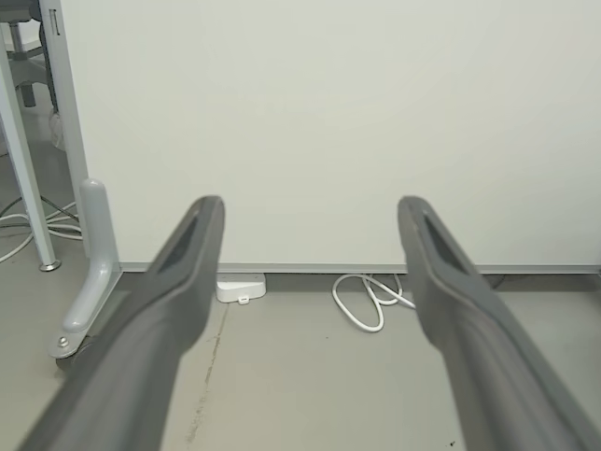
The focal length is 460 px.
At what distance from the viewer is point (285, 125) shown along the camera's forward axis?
71.8cm

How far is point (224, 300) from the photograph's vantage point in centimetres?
88.2

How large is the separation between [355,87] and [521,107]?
0.272 meters

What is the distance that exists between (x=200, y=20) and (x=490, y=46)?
0.432 m

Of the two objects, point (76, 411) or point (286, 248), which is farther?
point (286, 248)

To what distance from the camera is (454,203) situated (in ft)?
2.590

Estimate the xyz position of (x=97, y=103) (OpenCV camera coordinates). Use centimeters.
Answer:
(-31.3, -18.9, 70.3)

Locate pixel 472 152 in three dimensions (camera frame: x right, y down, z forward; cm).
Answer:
(28.8, -12.1, 73.9)

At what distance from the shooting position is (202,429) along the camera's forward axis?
665mm

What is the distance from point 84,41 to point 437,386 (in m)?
0.744

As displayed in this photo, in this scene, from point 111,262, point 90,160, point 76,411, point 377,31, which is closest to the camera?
point 76,411

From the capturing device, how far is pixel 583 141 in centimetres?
72.9

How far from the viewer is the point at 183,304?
7.7 cm

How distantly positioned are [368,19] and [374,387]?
55.6 centimetres

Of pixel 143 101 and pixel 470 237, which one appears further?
pixel 470 237

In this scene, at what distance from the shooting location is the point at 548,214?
802 mm

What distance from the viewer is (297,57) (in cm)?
66.0

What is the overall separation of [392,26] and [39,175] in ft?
3.695

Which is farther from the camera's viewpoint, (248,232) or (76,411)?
(248,232)

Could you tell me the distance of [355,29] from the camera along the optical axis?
0.639 m

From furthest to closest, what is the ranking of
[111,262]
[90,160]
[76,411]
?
[111,262] → [90,160] → [76,411]

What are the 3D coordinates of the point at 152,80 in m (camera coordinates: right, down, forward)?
(-0.223, -0.219, 0.682)

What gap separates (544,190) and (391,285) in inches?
13.37
